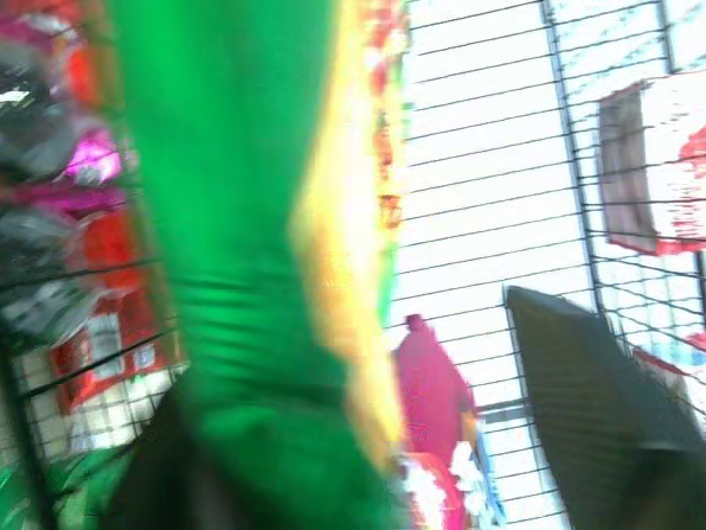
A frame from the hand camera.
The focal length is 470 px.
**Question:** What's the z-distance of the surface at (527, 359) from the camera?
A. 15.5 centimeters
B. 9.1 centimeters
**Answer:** B

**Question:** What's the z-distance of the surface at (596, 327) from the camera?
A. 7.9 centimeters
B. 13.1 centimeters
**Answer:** A

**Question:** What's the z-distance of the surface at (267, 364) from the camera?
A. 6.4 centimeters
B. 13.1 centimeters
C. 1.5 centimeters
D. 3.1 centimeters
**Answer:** A

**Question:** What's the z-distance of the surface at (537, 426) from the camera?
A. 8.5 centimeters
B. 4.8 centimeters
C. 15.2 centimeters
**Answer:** A

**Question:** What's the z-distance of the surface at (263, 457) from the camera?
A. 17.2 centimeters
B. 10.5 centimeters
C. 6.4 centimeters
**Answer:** C

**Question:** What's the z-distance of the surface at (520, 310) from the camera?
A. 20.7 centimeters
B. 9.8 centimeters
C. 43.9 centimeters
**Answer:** B

